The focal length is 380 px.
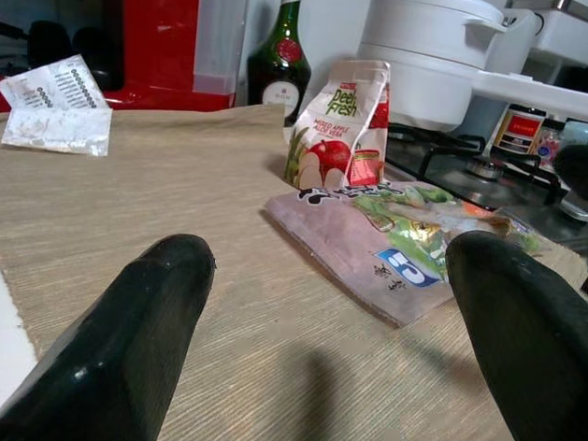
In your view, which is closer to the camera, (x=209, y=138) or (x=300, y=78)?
(x=209, y=138)

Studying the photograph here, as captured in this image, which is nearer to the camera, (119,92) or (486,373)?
(486,373)

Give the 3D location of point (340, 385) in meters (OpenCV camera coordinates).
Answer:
(0.018, 0.062, 0.143)

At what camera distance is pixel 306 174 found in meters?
0.316

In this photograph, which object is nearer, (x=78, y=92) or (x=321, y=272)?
(x=321, y=272)

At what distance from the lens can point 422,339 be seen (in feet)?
0.563

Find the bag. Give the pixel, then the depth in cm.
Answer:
(398, 234), 22.2 cm

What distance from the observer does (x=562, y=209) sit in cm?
39.4

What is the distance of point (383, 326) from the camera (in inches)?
6.89

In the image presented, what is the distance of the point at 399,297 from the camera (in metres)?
0.188

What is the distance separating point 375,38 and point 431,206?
0.341 m

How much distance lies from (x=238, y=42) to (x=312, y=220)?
0.954 feet

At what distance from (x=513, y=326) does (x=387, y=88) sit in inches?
10.05

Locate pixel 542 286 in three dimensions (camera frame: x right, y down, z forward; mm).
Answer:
(46, 12, 69)

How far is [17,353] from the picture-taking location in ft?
0.419

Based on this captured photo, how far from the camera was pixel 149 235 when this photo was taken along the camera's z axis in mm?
212

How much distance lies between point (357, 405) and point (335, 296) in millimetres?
61

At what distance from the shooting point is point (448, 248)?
0.101 meters
